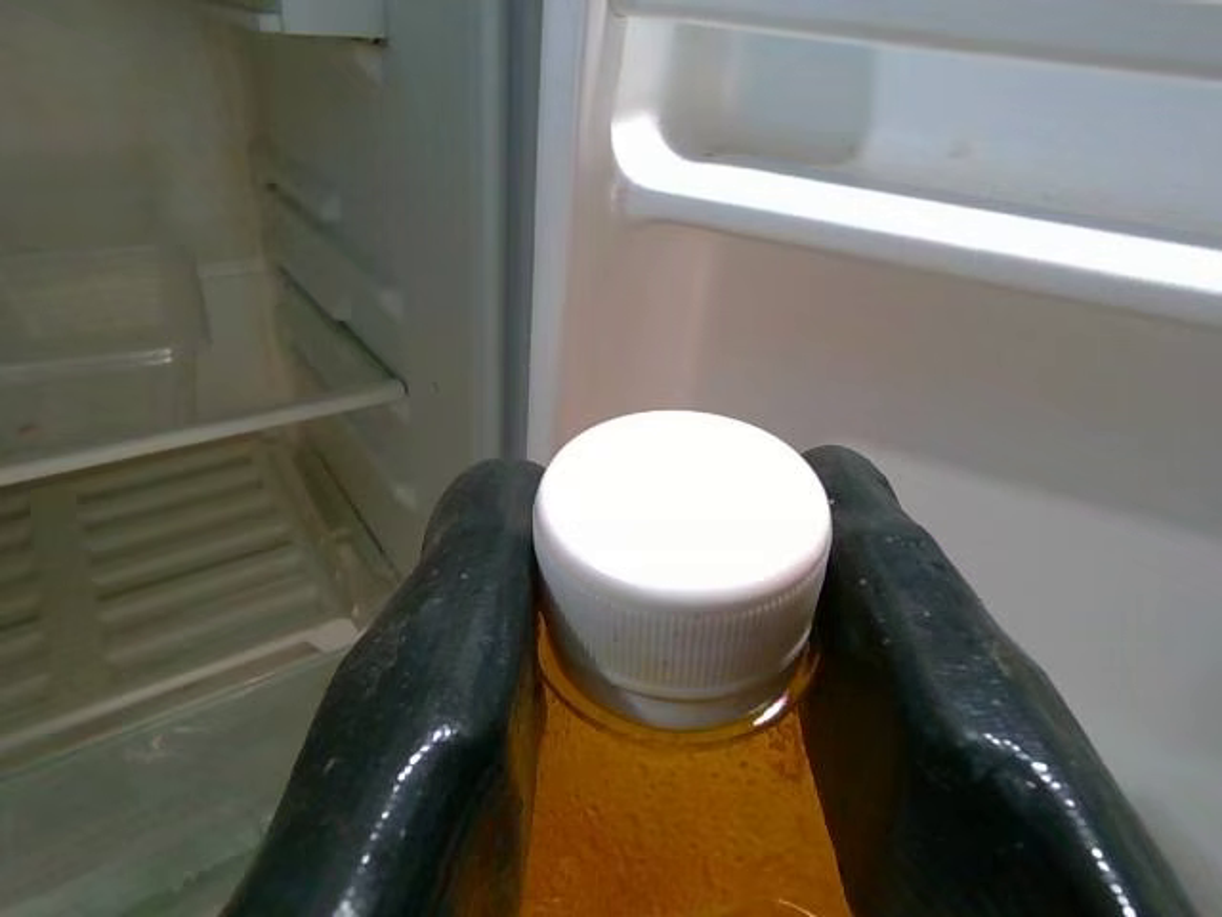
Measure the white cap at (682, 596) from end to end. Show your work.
True span ≈ 3.2 cm
Edge pixels: (682, 411), (682, 728)
Apparent span = 728 - 411 = 317 px
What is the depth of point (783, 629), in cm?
6.8
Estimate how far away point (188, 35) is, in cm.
49.9
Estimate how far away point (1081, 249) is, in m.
0.172
